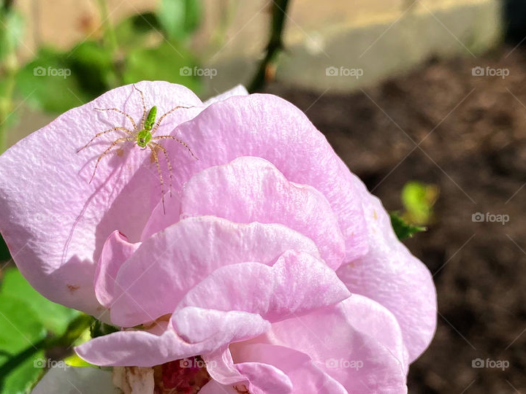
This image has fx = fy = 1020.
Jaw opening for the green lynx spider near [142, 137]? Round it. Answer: 3 cm
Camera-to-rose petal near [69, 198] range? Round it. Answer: 27 cm
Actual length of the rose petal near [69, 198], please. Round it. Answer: 6 cm
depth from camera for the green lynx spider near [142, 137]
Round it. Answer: 27 cm
